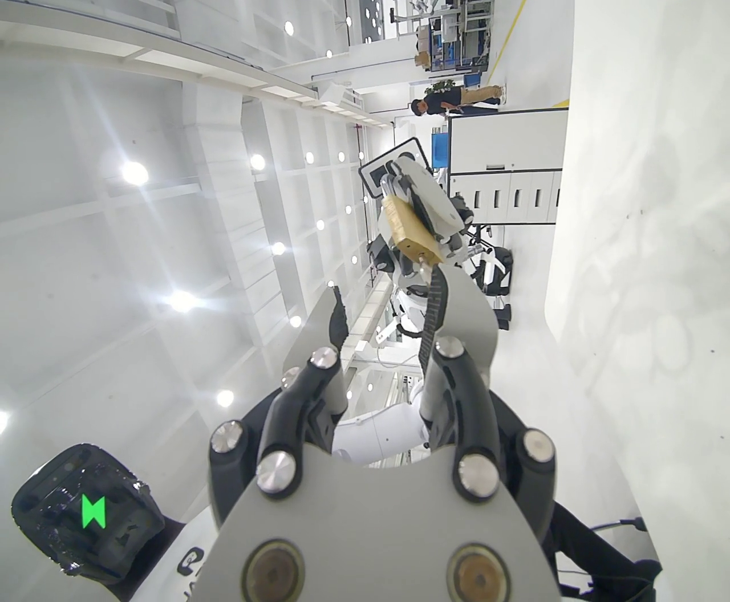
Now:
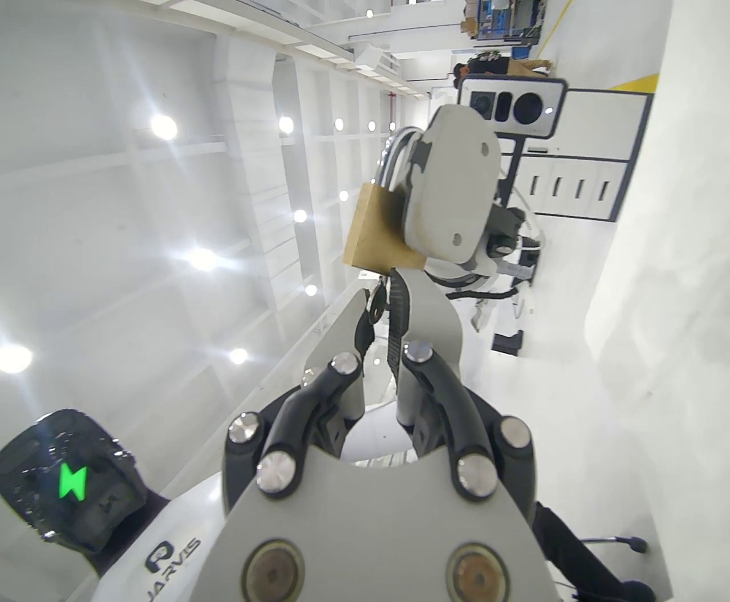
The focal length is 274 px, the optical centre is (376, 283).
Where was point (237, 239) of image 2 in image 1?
[216, 277]
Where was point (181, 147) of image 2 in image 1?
[153, 191]
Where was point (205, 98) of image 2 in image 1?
[175, 143]
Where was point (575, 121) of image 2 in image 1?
[524, 139]
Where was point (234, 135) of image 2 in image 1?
[207, 176]
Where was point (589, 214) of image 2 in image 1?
[550, 220]
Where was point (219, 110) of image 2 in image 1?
[190, 153]
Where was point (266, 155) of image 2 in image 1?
[240, 192]
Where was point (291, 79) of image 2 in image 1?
[259, 120]
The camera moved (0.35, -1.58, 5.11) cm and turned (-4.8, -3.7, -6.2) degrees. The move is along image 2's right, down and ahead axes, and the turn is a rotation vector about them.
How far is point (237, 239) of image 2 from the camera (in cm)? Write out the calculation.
Match in image 1: (216, 277)
Lens distortion: too large to triangulate
Estimated depth ≈ 378.2 cm
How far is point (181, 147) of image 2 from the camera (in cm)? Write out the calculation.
Match in image 1: (153, 191)
Lens distortion: too large to triangulate
Estimated depth ≈ 294.7 cm
